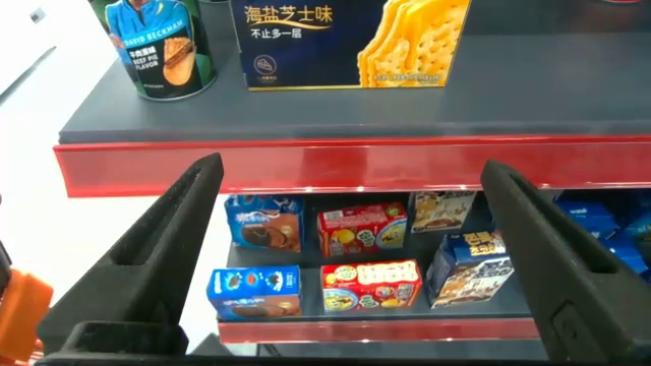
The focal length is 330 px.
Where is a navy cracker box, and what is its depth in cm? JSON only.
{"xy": [319, 44], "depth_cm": 25.7}
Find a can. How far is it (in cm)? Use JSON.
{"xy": [155, 29], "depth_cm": 23.8}
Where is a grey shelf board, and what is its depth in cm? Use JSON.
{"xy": [547, 77], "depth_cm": 30.3}
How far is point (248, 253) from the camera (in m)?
0.650
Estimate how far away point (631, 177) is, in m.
0.260
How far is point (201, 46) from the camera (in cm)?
26.9
